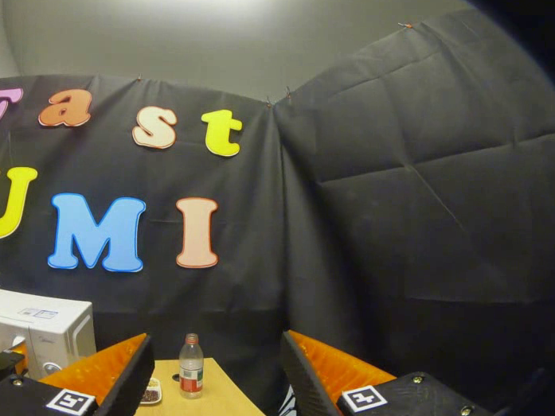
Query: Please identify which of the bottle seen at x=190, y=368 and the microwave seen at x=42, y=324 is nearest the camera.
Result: Comparing how far the bottle seen at x=190, y=368 and the microwave seen at x=42, y=324 are from the camera, the nearer is the microwave.
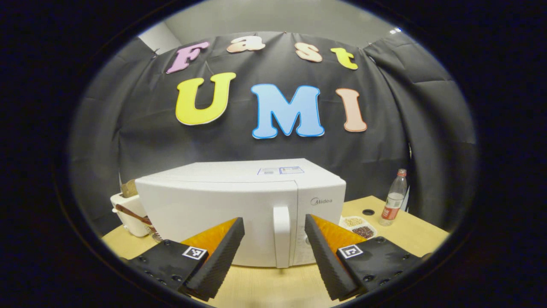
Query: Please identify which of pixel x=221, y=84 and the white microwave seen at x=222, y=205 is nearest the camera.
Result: Comparing how far pixel x=221, y=84 and the white microwave seen at x=222, y=205 are from the camera, the nearer is the white microwave seen at x=222, y=205.
